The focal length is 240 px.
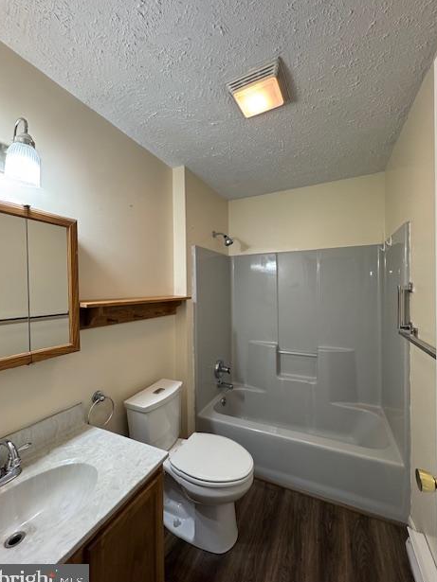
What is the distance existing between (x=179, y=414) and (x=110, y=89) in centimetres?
191

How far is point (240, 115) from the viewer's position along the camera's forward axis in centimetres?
138

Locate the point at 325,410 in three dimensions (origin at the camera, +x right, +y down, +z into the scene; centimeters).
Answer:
(99, 111, 223)

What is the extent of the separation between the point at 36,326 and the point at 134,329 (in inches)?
23.3

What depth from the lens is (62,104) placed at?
119 cm

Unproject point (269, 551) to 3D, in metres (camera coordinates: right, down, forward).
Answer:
(0.28, 1.45, 1.33)

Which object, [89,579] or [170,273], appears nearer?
[89,579]

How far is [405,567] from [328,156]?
8.25 feet

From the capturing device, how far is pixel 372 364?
2126 mm

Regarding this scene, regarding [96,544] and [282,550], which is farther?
[282,550]

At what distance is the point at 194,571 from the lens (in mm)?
1241

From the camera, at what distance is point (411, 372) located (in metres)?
1.40

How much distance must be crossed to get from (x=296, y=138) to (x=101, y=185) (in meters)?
1.25

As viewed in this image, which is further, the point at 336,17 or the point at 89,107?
the point at 89,107

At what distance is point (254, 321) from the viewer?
2593 mm

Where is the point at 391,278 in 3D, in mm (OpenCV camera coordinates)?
(1288, -88, 1805)

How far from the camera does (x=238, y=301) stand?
2681 mm

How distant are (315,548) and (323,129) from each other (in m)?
2.44

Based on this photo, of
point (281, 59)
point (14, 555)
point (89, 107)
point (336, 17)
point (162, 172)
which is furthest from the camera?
point (162, 172)

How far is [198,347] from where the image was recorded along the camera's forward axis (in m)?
2.04

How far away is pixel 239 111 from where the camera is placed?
1.34 m

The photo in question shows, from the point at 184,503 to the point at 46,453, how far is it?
3.09 feet

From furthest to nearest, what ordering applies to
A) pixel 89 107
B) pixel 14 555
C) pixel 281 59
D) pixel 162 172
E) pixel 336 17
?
1. pixel 162 172
2. pixel 89 107
3. pixel 281 59
4. pixel 336 17
5. pixel 14 555
